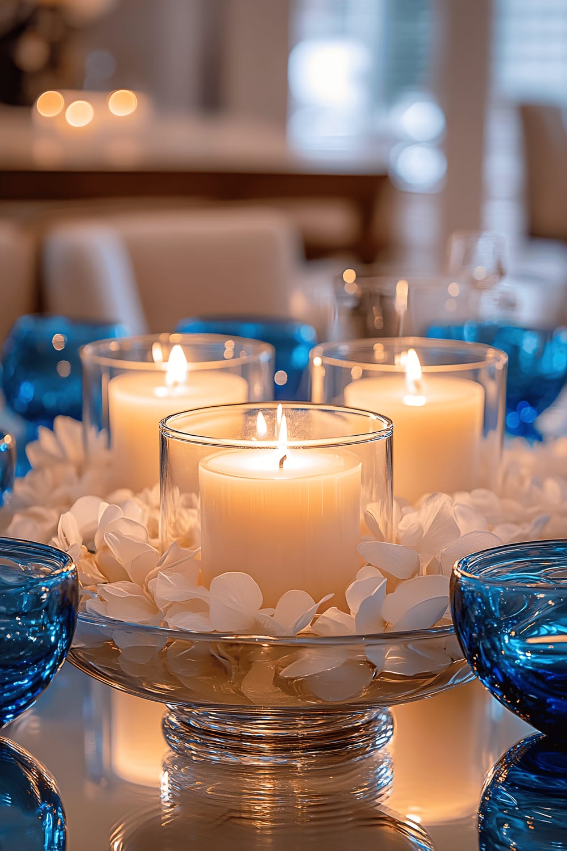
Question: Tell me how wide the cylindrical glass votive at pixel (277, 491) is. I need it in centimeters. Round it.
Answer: Something like 14 cm.

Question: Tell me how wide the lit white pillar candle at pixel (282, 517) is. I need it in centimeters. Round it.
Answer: Something like 10 cm.

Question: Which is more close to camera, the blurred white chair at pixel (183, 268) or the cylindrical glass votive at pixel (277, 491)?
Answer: That would be the cylindrical glass votive.

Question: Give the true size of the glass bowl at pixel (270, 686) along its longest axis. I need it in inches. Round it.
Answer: I make the glass bowl at pixel (270, 686) about 8 in.

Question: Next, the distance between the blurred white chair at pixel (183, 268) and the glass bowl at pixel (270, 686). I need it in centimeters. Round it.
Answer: Roughly 212 cm in a straight line.

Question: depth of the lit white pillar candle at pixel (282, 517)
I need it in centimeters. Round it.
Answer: About 93 cm from the camera.

